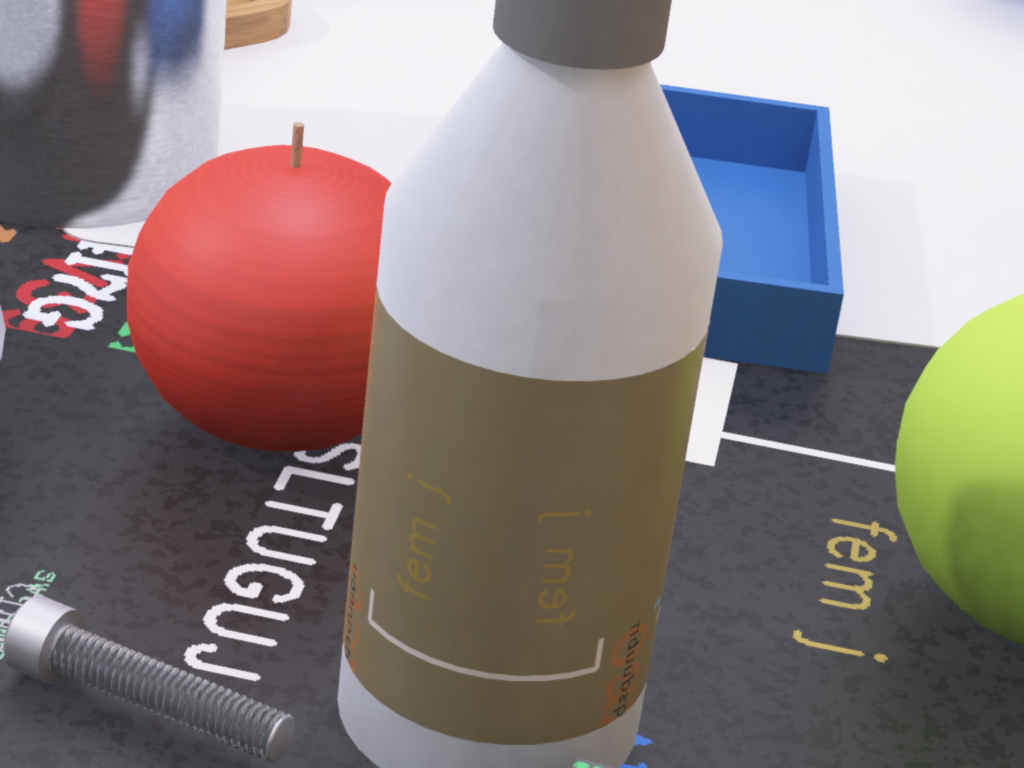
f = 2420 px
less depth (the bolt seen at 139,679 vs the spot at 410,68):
The bolt seen at 139,679
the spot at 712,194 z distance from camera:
70.4 centimetres
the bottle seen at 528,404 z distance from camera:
41.9 centimetres
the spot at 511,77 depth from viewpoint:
41.2 centimetres
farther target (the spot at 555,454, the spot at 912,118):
The spot at 912,118
